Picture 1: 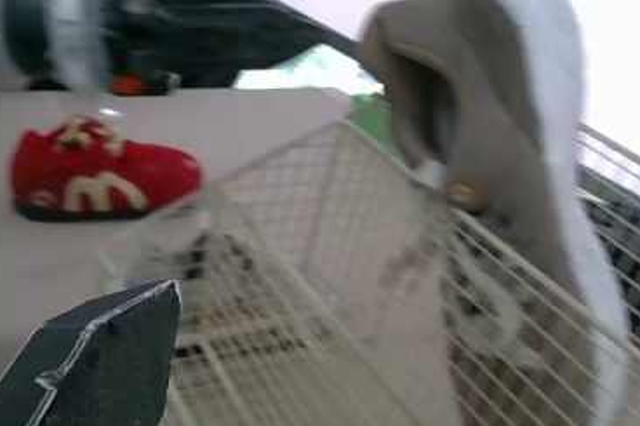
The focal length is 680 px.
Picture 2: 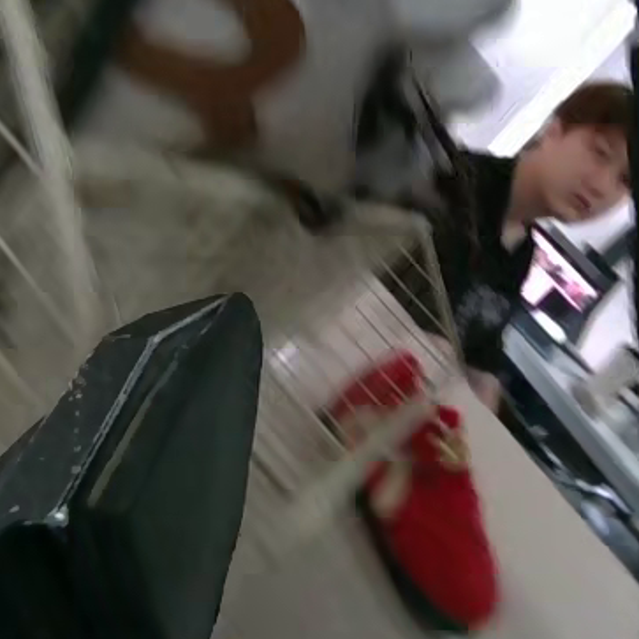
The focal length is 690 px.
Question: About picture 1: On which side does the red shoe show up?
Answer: left

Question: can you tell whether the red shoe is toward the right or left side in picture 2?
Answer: right

